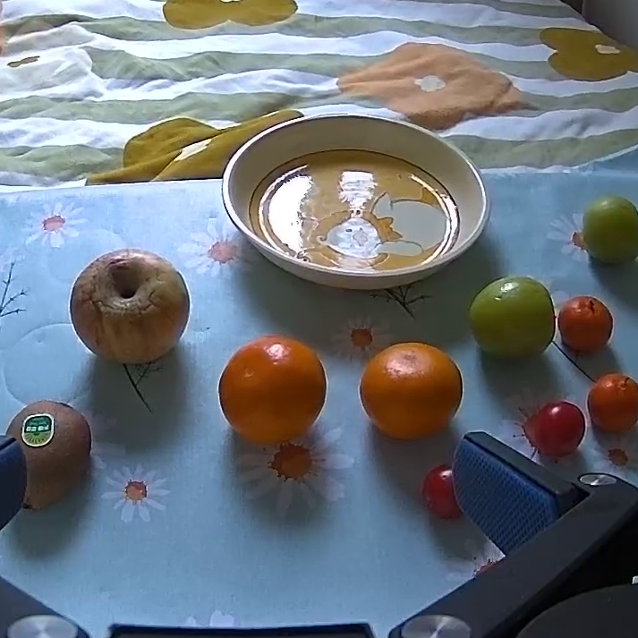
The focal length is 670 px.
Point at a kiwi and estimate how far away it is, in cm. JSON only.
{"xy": [54, 454], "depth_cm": 34.3}
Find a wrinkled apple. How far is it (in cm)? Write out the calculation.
Location: (130, 306)
Endpoints: (71, 288), (185, 326)
Span in the image = √((185 - 71)² + (326 - 288)²) = 120 px
Physical span ≈ 7.2 cm
Depth = focal length · physical span / span in the image = 670 · 7.2 / 120 = 40.2 cm
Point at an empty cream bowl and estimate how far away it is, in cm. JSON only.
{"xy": [465, 199], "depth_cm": 49.4}
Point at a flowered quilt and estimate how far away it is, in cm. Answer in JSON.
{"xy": [72, 91], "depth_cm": 105.3}
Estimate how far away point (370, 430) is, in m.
0.381
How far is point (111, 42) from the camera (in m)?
1.139
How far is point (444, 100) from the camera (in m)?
0.957
